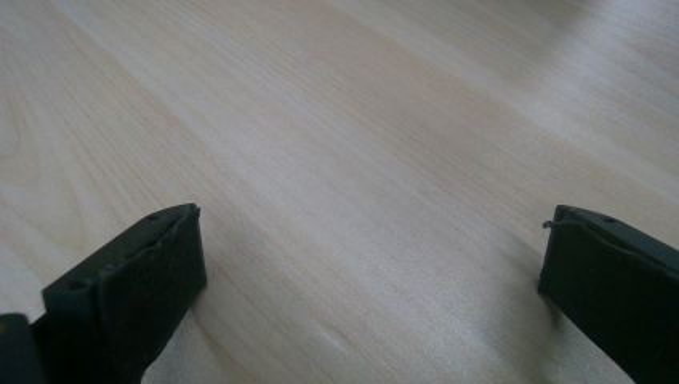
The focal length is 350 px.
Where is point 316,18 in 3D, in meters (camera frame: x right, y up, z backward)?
(-0.010, 0.073, -0.146)

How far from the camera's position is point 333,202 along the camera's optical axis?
108mm

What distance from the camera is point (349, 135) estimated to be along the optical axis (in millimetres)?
119

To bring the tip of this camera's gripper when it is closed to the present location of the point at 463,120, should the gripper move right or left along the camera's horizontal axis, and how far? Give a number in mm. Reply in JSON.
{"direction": "right", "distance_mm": 35}

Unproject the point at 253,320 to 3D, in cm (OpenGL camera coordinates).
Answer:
(-2.3, -3.4, -9.3)

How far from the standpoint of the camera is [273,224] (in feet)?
0.343

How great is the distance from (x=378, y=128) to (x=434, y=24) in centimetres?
6.0

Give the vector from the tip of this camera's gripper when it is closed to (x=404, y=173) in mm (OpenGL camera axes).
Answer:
(12, 12, 0)

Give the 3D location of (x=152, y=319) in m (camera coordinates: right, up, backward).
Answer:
(-0.034, -0.023, -0.063)

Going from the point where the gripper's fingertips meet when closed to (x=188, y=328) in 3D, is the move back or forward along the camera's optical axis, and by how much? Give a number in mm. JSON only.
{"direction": "back", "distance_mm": 21}

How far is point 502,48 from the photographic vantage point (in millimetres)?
138

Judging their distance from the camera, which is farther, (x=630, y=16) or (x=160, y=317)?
(x=630, y=16)

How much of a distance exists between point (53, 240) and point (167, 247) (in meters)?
0.063

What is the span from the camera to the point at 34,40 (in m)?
0.140

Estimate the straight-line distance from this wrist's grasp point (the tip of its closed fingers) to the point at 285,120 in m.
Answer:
0.043

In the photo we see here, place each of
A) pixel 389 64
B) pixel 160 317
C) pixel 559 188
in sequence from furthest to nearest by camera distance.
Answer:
1. pixel 389 64
2. pixel 559 188
3. pixel 160 317

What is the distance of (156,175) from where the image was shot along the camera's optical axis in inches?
4.41

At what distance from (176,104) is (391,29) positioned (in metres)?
0.090

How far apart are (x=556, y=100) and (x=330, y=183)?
8.9cm

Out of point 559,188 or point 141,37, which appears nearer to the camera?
point 559,188

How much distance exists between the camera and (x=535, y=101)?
0.413 feet

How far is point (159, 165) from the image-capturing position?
114mm

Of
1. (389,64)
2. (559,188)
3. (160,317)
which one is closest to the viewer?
(160,317)

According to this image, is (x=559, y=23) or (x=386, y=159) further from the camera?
(x=559, y=23)

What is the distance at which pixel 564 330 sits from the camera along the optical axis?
0.301 feet

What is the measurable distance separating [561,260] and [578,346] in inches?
1.25

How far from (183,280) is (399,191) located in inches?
2.62
